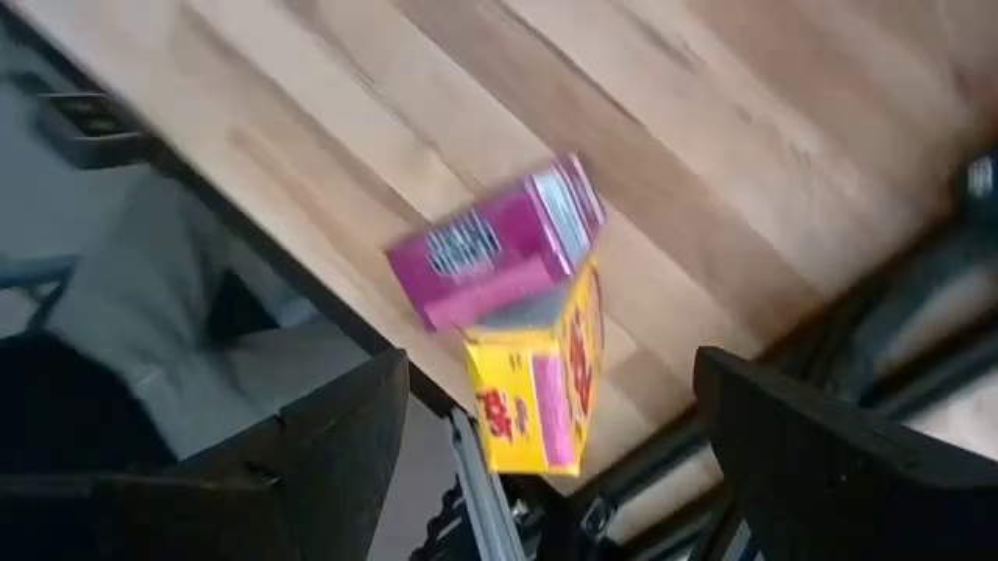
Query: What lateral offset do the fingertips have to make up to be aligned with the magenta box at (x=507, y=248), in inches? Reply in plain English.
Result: Compared with the fingertips, the magenta box at (x=507, y=248) sits off to the side by 0.4 in to the left.
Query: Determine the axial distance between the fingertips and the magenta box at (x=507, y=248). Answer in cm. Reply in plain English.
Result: Along the gripper's pointing direction, the magenta box at (x=507, y=248) lies ahead of the fingertips by 8.9 cm.
